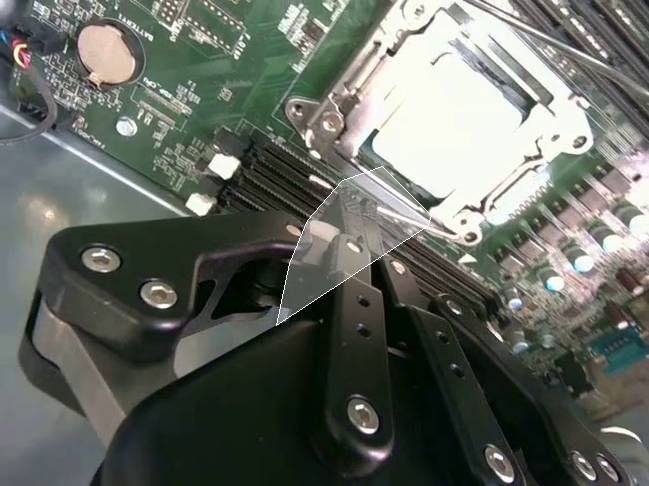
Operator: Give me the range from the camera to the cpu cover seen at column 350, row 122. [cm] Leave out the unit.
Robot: 14.8
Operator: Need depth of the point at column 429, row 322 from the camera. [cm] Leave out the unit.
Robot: 9.7
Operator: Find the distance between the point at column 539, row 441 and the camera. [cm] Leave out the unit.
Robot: 8.2
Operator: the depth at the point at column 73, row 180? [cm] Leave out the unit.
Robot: 15.2
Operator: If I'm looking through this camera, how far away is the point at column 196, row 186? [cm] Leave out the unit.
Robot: 17.4
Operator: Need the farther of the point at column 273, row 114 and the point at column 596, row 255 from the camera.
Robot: point at column 596, row 255
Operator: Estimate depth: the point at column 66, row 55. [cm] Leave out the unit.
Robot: 14.6
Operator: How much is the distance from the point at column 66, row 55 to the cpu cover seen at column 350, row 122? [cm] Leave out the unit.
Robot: 10.7
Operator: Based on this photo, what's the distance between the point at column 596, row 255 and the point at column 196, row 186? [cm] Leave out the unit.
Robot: 18.3
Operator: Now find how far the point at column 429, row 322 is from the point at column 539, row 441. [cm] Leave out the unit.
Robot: 3.3
